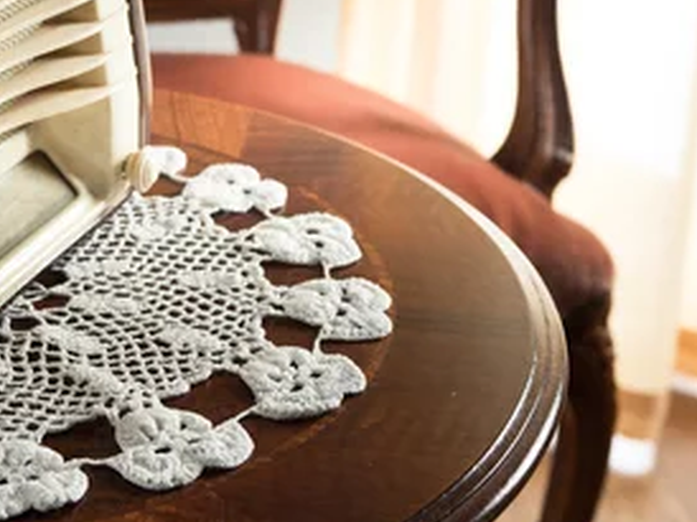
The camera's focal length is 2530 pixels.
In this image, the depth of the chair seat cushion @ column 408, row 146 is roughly 2.1 meters.
